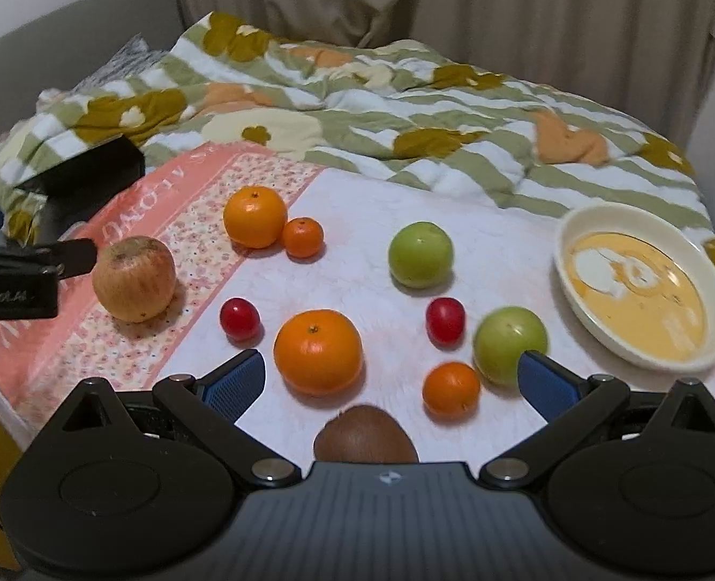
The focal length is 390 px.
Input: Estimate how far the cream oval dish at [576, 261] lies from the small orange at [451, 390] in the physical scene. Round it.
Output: 0.20 m.
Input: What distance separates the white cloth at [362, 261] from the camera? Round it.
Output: 0.35 m.
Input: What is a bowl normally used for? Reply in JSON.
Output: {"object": "bowl", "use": "holding food"}
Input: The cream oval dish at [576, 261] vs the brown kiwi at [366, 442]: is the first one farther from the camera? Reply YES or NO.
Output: YES.
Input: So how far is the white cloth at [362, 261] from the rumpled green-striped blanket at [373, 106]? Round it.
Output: 0.69 m.
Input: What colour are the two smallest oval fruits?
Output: They are dark red.
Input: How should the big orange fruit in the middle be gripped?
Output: Gently, around its sides.
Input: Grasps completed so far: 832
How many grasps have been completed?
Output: 832 grasps
